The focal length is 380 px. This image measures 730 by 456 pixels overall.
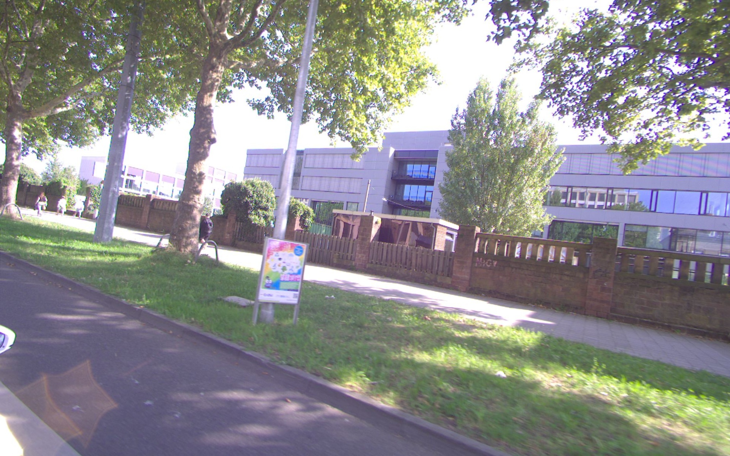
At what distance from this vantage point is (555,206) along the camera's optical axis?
4444 cm

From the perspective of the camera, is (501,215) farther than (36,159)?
No

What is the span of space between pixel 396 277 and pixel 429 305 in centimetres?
667

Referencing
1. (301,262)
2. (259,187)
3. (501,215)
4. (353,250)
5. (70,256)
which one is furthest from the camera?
(501,215)

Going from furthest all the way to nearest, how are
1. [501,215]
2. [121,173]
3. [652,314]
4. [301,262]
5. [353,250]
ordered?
1. [501,215]
2. [353,250]
3. [121,173]
4. [652,314]
5. [301,262]

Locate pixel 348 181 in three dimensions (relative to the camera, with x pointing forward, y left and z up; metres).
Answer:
(60.41, 2.93, 8.86)

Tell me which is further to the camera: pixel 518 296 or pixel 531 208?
pixel 531 208

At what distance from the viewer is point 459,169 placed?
94.7 feet

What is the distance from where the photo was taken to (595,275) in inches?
496

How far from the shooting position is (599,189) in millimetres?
43614

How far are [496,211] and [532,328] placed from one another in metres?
17.4

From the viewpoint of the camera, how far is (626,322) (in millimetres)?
12052

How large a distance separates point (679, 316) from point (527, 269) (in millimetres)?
4492

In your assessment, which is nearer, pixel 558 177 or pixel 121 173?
pixel 121 173

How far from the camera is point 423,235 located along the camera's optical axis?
56.6 ft

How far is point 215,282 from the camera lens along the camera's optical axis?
8449 millimetres

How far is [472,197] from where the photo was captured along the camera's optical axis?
81.0 feet

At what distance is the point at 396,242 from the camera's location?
1796cm

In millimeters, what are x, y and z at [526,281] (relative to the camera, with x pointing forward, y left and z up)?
(13788, -5855, -1537)

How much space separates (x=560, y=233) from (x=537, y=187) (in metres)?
20.7

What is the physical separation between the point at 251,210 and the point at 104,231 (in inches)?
354

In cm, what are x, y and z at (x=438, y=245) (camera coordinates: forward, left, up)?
(1724, -332, -34)

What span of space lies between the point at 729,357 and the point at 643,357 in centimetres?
418
